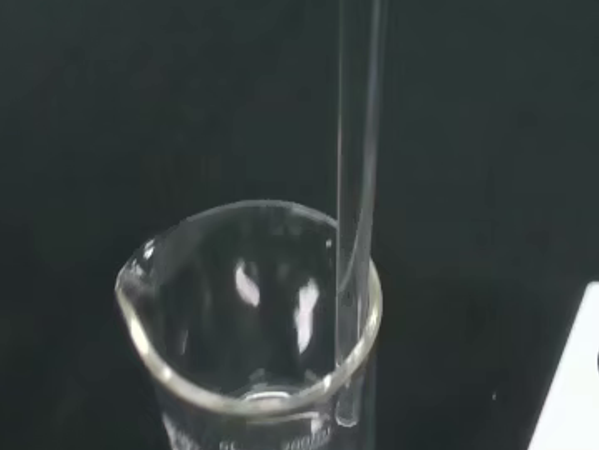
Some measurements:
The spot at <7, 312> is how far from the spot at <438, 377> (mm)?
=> 164 millimetres
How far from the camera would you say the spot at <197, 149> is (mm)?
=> 438 millimetres
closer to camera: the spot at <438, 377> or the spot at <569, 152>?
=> the spot at <438, 377>
